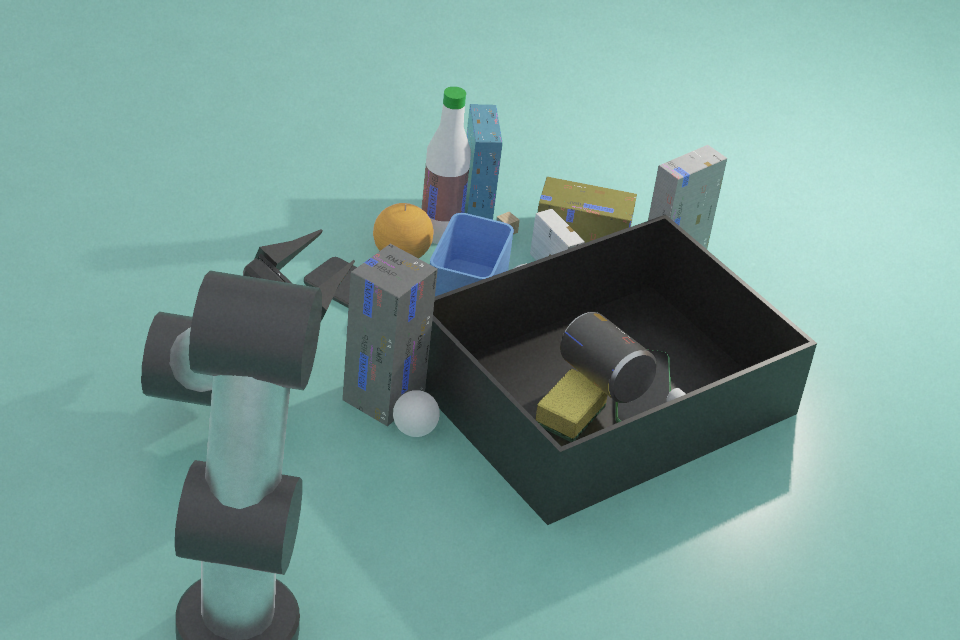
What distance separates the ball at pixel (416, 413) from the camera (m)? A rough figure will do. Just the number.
2.2
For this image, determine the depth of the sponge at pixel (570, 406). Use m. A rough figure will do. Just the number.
2.2
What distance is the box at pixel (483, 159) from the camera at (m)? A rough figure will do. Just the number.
2.5
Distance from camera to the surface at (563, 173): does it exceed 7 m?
no
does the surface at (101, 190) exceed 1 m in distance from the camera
yes
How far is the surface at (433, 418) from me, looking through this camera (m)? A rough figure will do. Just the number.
2.2
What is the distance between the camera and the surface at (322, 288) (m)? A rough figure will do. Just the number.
2.2
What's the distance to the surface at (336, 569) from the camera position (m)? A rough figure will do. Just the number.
2.1
